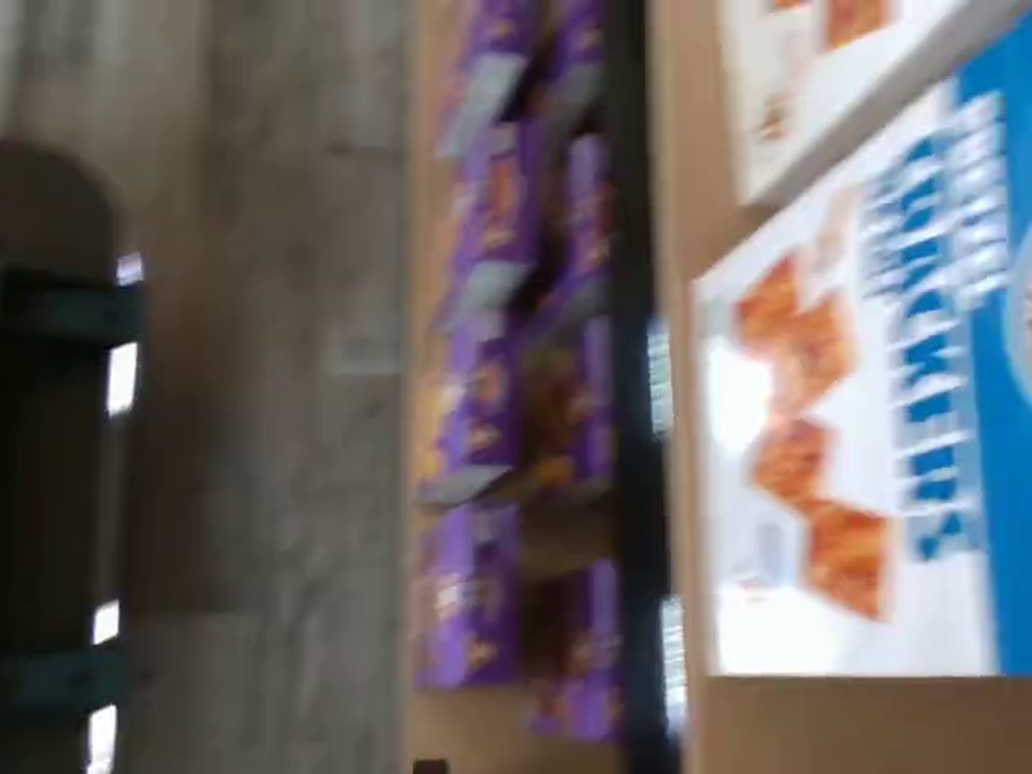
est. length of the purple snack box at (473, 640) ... 13.6 cm
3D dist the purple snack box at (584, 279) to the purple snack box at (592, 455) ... 16.2 cm
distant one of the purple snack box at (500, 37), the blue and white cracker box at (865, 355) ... the purple snack box
